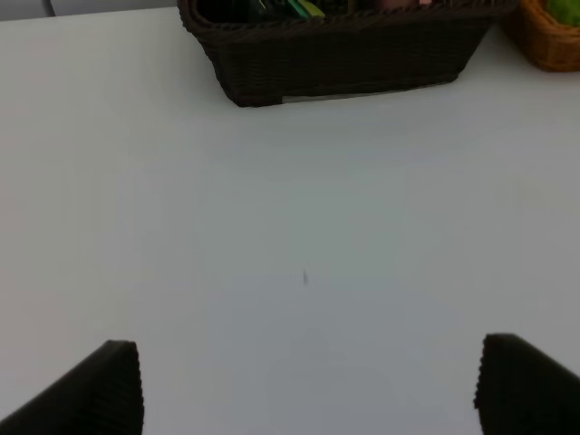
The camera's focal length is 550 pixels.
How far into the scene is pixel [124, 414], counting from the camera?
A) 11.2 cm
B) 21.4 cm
A) 11.2 cm
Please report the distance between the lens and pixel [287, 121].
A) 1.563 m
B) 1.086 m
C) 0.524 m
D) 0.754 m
C) 0.524 m
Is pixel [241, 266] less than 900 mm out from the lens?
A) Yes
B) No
A) Yes
